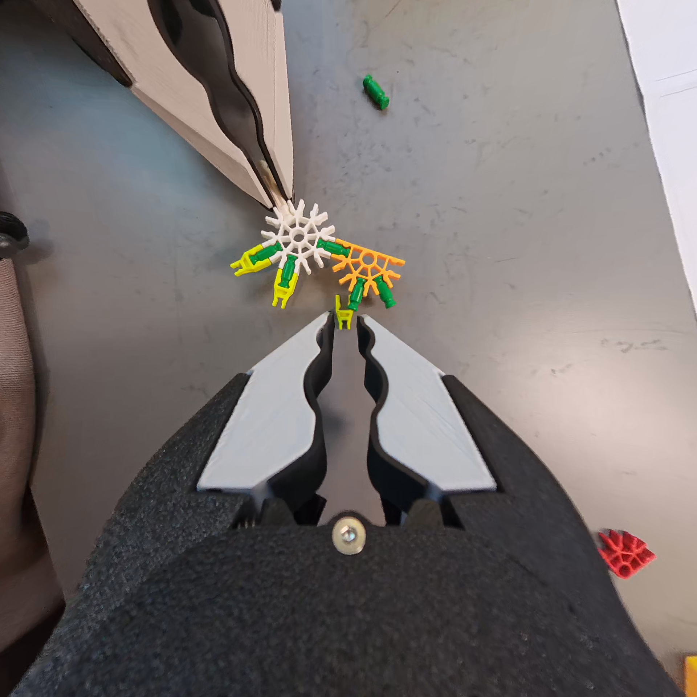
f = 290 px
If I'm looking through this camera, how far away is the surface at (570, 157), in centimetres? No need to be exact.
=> Around 17 centimetres.
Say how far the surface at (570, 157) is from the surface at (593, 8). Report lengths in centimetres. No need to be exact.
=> Around 8 centimetres.
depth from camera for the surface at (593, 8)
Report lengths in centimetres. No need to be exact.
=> Around 16 centimetres.
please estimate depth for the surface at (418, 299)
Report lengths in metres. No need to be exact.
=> Around 0.17 metres.
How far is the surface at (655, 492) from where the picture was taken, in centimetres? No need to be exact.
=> Around 17 centimetres.
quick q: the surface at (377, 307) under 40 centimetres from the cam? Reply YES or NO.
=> YES.
